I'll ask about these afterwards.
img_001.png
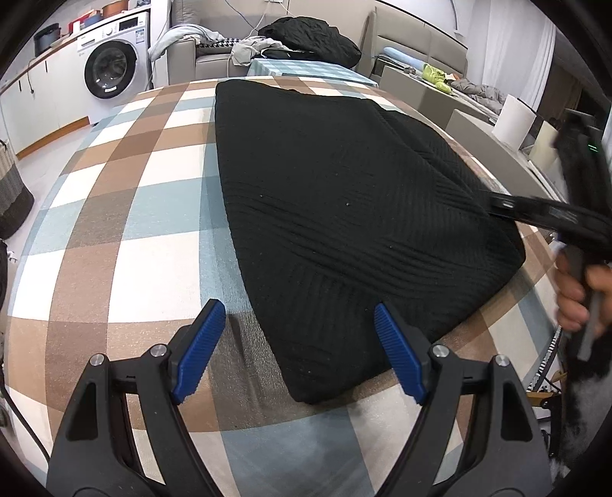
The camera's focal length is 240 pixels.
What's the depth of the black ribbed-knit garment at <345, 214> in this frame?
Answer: 17.2cm
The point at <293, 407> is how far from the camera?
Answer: 10.7cm
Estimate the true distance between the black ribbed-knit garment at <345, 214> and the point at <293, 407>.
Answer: 13.5cm
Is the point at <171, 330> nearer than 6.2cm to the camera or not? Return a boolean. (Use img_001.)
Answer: False
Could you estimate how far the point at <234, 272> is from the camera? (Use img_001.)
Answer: 15.7cm
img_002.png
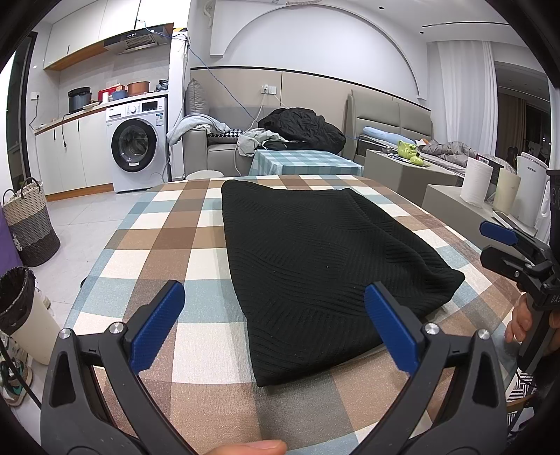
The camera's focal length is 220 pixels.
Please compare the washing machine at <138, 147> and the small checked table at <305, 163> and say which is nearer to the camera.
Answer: The small checked table
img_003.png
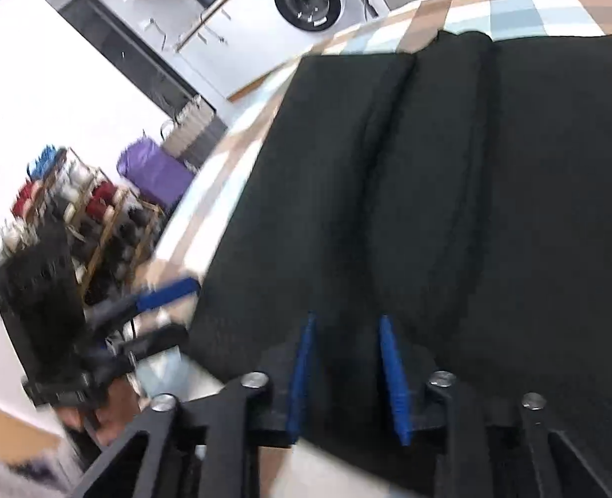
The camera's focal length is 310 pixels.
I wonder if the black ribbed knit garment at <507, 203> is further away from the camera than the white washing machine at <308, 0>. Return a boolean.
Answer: False
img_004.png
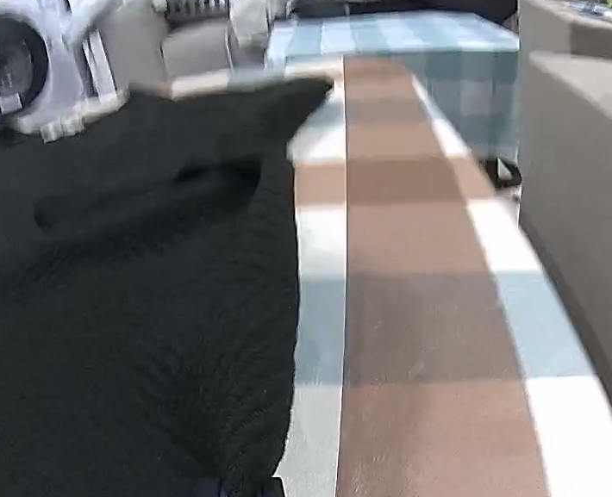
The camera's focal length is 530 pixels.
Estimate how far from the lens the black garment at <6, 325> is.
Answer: 22.5cm
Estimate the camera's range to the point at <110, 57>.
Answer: 184.9cm
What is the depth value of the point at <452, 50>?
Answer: 114.4cm
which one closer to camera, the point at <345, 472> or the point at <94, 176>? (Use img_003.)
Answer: The point at <345, 472>
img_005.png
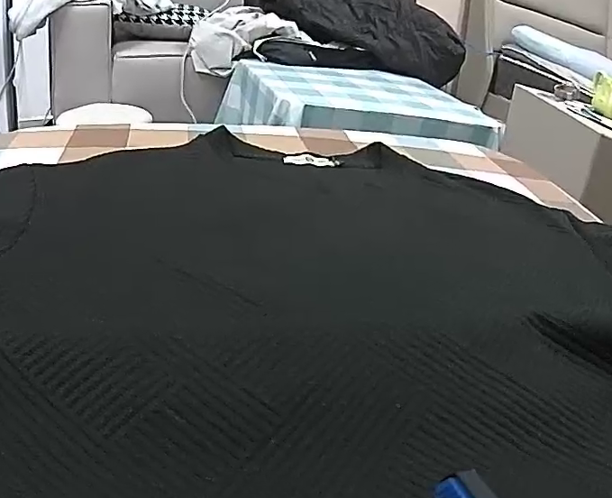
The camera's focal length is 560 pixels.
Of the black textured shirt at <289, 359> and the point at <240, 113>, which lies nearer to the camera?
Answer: The black textured shirt at <289, 359>
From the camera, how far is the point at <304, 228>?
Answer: 53.9cm
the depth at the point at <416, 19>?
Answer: 236.4cm
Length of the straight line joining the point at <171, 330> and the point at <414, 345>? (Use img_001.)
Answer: 13.3cm
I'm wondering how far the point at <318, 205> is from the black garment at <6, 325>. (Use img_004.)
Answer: 18.3cm
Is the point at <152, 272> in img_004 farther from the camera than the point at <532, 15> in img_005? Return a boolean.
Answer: False
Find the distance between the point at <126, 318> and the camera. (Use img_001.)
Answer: 12.0cm
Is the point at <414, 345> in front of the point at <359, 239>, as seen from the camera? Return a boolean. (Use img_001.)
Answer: True
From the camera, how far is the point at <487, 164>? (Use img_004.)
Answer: 126.7cm
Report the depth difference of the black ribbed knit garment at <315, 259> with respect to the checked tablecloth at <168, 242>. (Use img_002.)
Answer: -4.5cm
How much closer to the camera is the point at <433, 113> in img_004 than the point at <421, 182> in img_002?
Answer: 44.2cm
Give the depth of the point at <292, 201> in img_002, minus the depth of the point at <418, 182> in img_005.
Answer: -25.6cm
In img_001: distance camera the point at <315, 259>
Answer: 14.6cm
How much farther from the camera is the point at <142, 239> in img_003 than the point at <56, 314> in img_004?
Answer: 142.9cm
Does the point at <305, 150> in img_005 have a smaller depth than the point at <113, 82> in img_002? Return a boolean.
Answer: True
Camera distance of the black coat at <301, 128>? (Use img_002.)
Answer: 196.0cm
